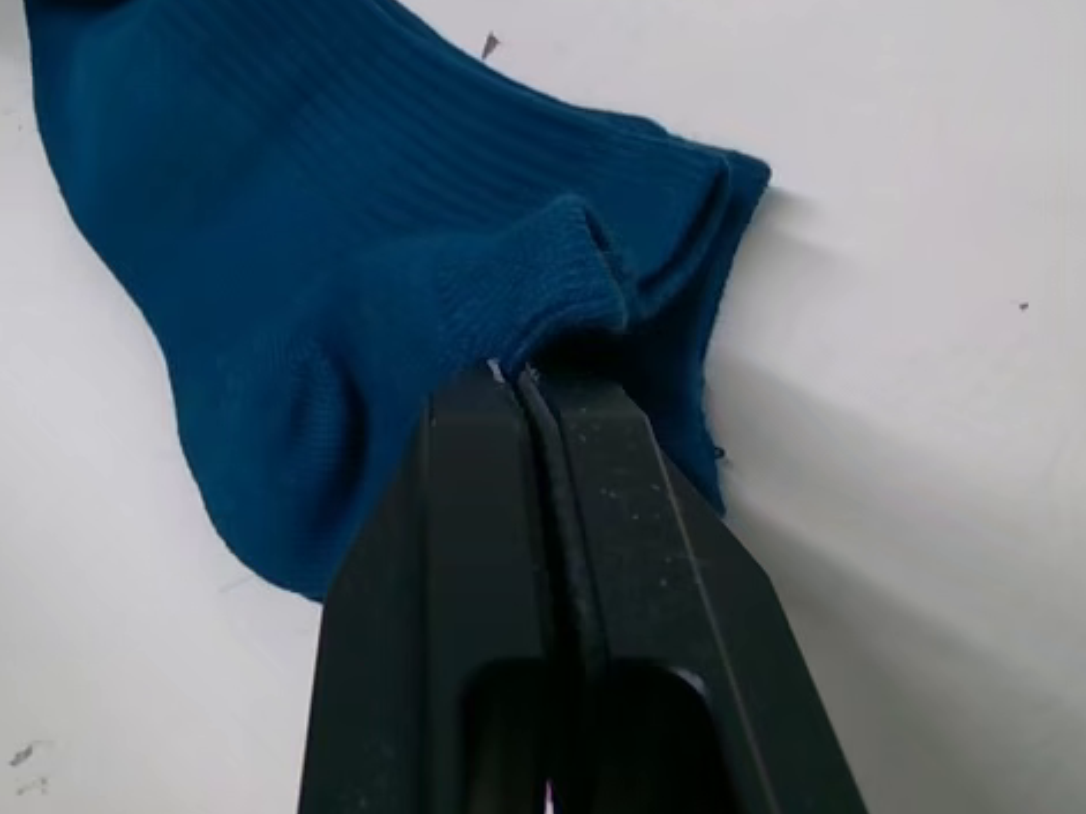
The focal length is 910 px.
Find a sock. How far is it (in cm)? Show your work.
Location: (342, 215)
Endpoints: (217, 527), (470, 59)
Span in pixels = √((470 - 217)² + (527 - 59)²) = 532 px
True span ≈ 9.3 cm
Depth = focal length · true span / span in pixels = 910 · 9.3 / 532 = 15.9 cm
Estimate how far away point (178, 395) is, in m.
0.17
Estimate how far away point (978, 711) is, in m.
0.11
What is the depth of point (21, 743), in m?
0.15
